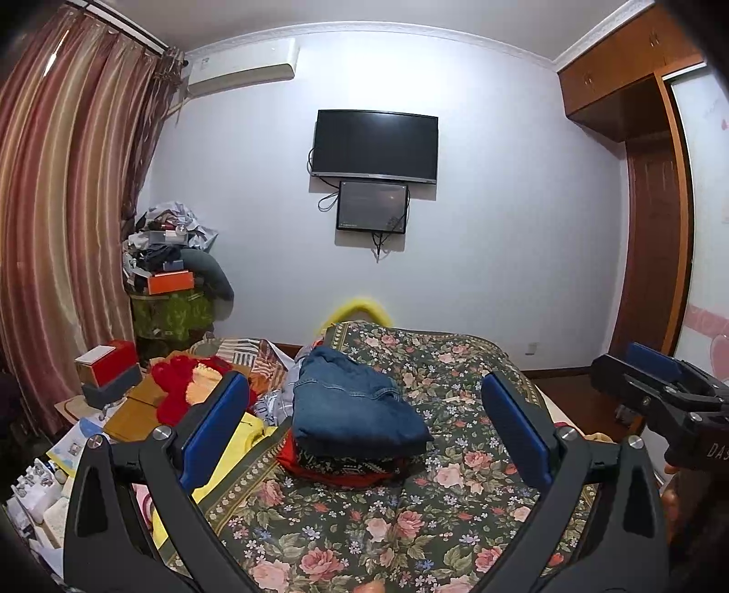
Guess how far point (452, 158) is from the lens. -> Point (452, 158) appears at a camera distance of 145.3 cm.
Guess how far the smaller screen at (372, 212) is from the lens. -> The smaller screen at (372, 212) appears at a camera distance of 148.2 cm.
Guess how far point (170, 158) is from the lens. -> Point (170, 158) appears at a camera distance of 143.1 cm.
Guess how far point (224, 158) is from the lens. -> Point (224, 158) appears at a camera distance of 145.3 cm.
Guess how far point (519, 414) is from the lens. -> Point (519, 414) appears at a camera distance of 8.9 cm.
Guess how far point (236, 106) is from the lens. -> Point (236, 106) appears at a camera distance of 136.4 cm.
